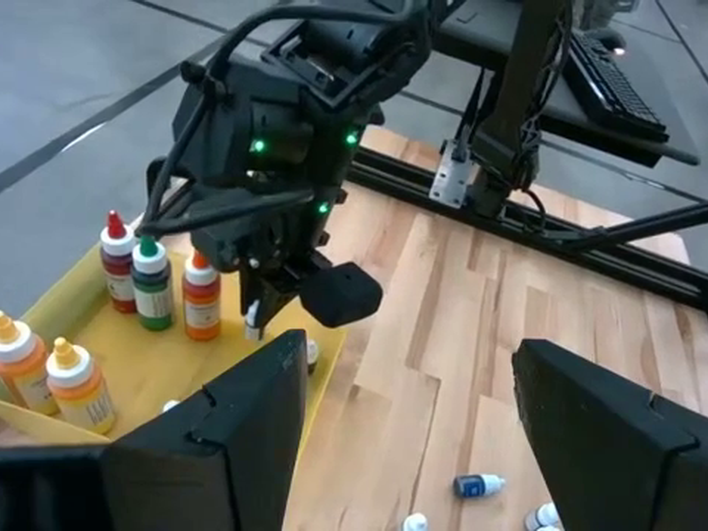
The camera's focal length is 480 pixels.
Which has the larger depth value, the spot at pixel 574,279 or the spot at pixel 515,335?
the spot at pixel 574,279
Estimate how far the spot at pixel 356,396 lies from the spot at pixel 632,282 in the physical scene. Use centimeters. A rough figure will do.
47 cm
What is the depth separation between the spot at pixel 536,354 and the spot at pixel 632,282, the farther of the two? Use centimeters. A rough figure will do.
59 cm
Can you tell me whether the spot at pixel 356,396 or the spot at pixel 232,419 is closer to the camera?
the spot at pixel 232,419
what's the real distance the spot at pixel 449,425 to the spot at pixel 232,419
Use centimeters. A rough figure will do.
45 cm
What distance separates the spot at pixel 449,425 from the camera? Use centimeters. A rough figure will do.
47 cm
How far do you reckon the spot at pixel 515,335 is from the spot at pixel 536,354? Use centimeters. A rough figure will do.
51 cm
